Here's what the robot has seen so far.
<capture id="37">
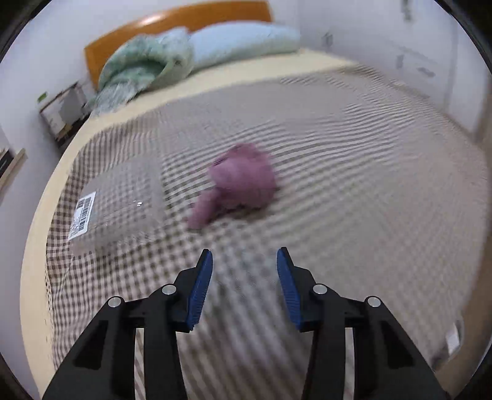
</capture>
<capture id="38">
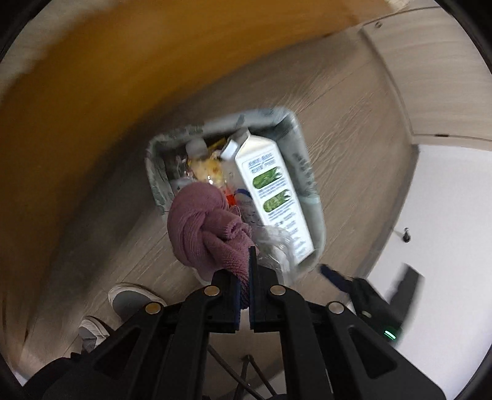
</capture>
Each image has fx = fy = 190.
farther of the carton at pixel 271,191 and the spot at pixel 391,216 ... The spot at pixel 391,216
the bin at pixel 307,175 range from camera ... 10.9 in
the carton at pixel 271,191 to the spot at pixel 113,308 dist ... 20.5 in
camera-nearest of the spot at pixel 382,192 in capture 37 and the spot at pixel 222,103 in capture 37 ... The spot at pixel 382,192 in capture 37
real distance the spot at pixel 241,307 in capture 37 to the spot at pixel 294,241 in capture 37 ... 3.1 in
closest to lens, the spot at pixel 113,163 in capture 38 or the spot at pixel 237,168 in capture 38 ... The spot at pixel 237,168 in capture 38
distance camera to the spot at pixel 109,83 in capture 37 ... 22.6 in
